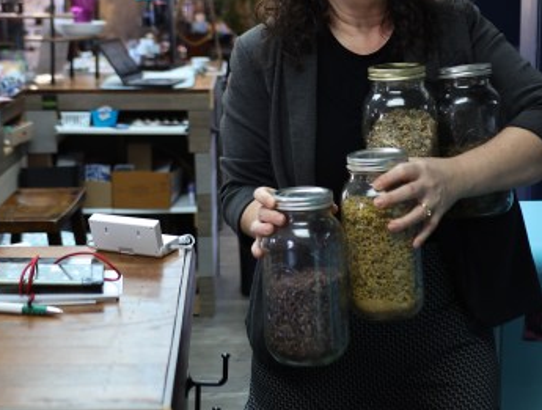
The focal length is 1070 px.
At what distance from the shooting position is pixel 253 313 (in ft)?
6.13

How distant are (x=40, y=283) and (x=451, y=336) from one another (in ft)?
2.33

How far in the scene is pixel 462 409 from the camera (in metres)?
1.84

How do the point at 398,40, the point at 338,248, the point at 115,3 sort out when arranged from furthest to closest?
the point at 115,3 > the point at 398,40 > the point at 338,248

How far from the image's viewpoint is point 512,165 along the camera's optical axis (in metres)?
1.68

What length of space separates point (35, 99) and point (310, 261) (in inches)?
137

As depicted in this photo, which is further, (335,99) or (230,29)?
(230,29)

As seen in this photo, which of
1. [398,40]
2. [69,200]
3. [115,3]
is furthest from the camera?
[115,3]

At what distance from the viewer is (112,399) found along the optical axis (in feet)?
4.70

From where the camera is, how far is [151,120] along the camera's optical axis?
15.6 ft

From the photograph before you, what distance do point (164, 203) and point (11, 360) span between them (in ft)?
10.2

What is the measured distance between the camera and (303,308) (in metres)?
1.54

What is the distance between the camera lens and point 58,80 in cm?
520

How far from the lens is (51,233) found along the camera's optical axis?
4070mm

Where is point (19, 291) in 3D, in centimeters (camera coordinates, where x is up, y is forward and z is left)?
(-15, 182, 43)

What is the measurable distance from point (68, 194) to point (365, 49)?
2721 mm

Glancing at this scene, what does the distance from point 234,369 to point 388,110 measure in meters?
2.55

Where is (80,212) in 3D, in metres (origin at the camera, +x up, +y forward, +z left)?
(-0.03, 4.38, 0.78)

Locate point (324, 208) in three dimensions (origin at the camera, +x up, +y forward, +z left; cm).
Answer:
(0, 150, -7)

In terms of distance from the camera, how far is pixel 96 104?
4.71 metres

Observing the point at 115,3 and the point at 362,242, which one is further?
the point at 115,3

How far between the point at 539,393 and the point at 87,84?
3.29m

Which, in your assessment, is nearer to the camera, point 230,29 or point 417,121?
point 417,121
